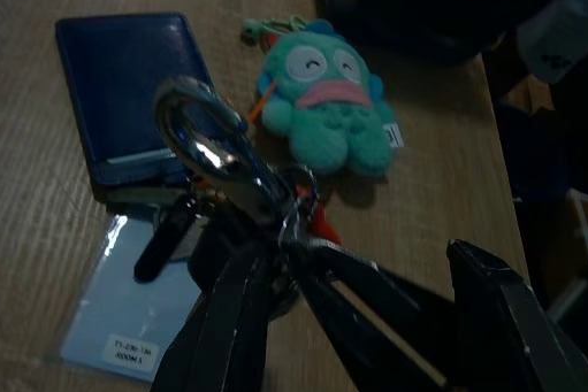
1. is the teal plush toy more than 6.8 in across
[A] No
[B] Yes
[A] No
2. Measured from the camera's view, what's the offset of the wallet @ column 116, row 58 from the white label @ column 127, row 352 in left/right, up/down and forward/back?
[A] 1.0 in left, 5.5 in down, 1.7 in forward
[B] 1.0 in right, 5.5 in down, 1.7 in forward
[C] 1.0 in right, 5.5 in up, 1.7 in forward
[D] 1.0 in left, 5.5 in up, 1.7 in forward
[D] 1.0 in left, 5.5 in up, 1.7 in forward
3. the move from the teal plush toy @ column 327, row 105 to the white label @ column 127, row 352 in camera left/right, up/down, forward/back?
[A] 3.3 in left, 4.6 in down, 2.4 in back
[B] 3.3 in right, 4.6 in up, 2.4 in back
[C] 3.3 in left, 4.6 in up, 2.4 in back
[D] 3.3 in right, 4.6 in down, 2.4 in back
[A] 3.3 in left, 4.6 in down, 2.4 in back
